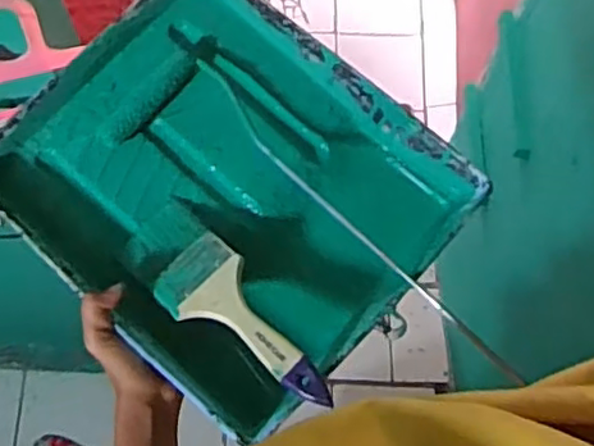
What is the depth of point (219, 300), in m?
0.588
